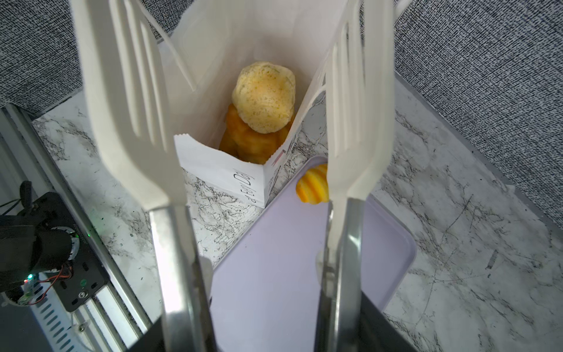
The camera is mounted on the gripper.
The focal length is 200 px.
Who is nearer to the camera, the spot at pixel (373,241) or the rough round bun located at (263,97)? the rough round bun located at (263,97)
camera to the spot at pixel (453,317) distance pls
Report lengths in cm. 36.5 cm
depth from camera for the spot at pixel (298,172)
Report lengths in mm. 402 mm
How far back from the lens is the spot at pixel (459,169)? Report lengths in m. 0.436 m
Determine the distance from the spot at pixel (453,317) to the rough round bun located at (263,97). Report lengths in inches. 19.7 in
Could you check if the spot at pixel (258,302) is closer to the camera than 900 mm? yep
